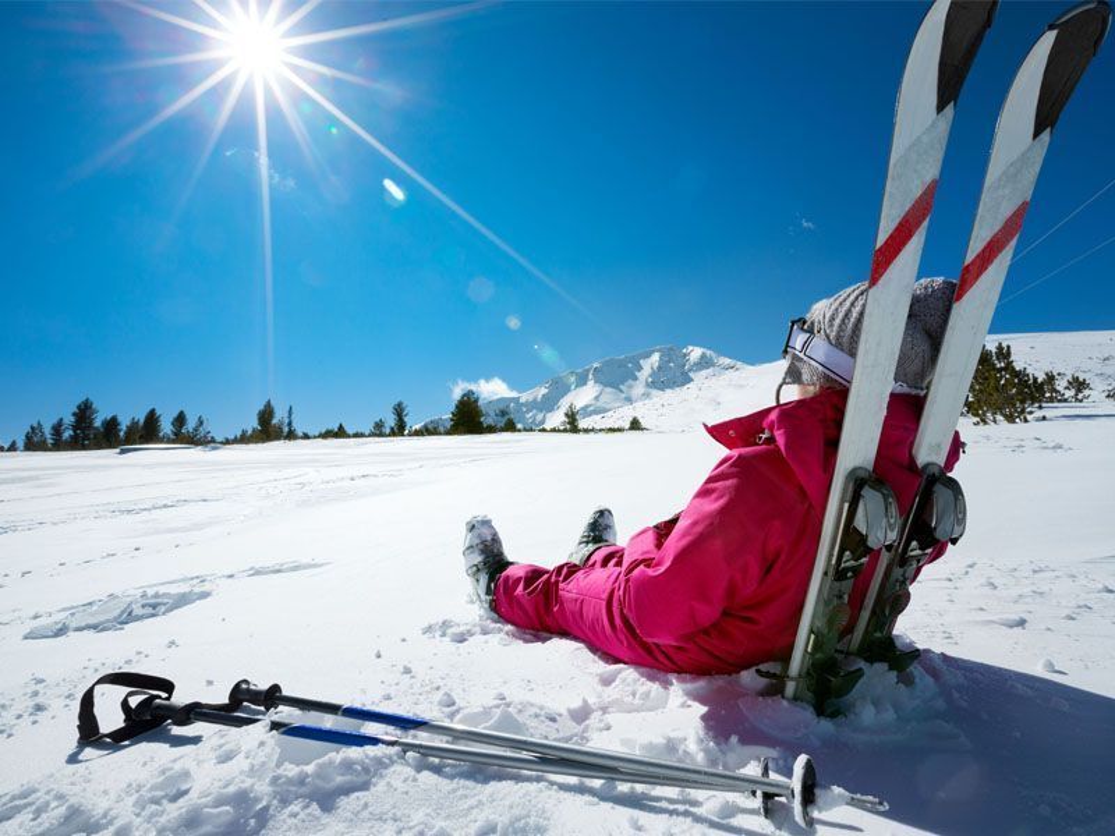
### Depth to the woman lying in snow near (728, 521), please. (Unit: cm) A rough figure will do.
about 93 cm

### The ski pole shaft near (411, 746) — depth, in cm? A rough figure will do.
about 81 cm

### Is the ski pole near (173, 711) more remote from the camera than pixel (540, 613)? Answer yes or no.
no

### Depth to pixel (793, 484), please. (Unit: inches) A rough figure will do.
about 37 in

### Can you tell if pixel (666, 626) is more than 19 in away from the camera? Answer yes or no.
yes

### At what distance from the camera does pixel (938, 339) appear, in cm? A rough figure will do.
about 99 cm

